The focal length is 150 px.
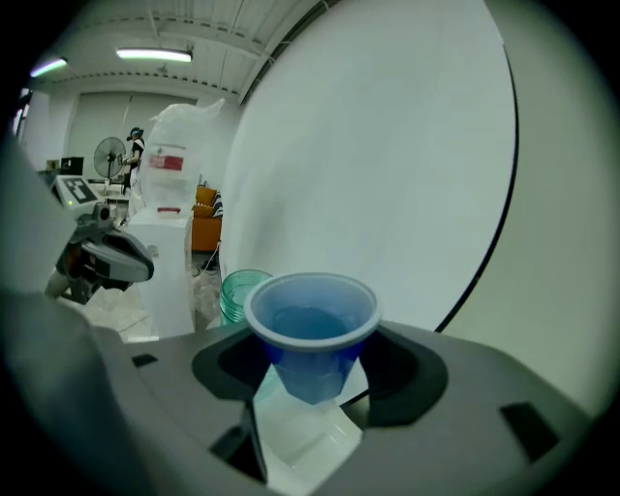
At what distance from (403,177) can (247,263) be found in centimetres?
56.3

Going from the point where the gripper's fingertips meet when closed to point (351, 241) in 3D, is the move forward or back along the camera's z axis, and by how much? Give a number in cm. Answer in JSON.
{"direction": "forward", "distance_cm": 7.9}

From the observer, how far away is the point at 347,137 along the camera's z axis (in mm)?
194

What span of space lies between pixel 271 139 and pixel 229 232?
0.77 meters

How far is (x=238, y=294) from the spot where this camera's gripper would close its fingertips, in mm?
69

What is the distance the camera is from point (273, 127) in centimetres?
47.1

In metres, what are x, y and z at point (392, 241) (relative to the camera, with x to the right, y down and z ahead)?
(0.085, -0.005, 0.143)

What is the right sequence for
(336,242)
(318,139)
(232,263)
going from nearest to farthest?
(336,242) → (318,139) → (232,263)

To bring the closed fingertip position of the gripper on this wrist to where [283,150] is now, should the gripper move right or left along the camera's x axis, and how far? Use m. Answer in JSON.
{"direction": "left", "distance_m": 0.077}

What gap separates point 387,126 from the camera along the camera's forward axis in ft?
0.47

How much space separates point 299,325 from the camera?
10.5 cm

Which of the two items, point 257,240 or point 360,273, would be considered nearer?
point 360,273

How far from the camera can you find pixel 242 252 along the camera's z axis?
24.43 inches

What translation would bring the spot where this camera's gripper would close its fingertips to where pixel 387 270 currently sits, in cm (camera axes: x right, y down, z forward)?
(8.7, -2.7, 3.9)

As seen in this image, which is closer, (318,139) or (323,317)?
(323,317)

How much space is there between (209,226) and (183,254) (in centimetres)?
113.5

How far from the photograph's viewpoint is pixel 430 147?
0.353 ft

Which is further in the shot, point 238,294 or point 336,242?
point 336,242

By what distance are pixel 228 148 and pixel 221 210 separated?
2.25 m

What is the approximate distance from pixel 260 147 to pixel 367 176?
63.3cm

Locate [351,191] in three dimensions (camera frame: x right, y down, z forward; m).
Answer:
(0.053, -0.075, 0.188)

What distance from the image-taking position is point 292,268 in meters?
0.29

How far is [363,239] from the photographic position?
0.17 meters

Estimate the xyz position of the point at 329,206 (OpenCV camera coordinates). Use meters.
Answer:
(0.027, -0.061, 0.218)

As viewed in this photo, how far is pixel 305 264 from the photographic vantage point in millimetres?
256

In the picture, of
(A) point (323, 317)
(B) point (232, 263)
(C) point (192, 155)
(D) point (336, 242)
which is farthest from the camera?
(B) point (232, 263)

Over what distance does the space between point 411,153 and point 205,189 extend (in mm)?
3370
